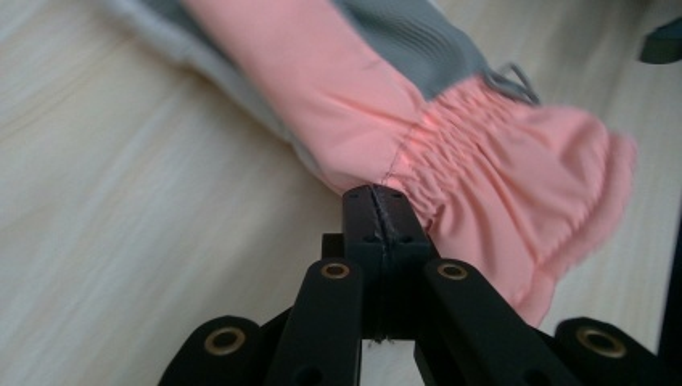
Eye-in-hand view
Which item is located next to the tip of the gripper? A pink and grey glove.
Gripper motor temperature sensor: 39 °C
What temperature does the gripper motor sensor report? The gripper motor sensor reports a temperature of 39 °C.
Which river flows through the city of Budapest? The Danube flows through the city of Budapest.
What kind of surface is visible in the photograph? The surface is light-coloured with a wood-grain appearance.
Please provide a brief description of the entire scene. A pink and grey glove with a gathered section near its flared cuff lies on a pale, wood-grained surface. The black jaws of a gripper, fitted with brass-coloured pivots, extend from the bottom of the image towards it. Part of a dark object is also visible near the upper right edge.
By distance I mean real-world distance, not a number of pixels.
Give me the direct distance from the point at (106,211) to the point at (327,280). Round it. 10 cm
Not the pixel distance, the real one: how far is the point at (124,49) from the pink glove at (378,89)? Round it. 10 cm
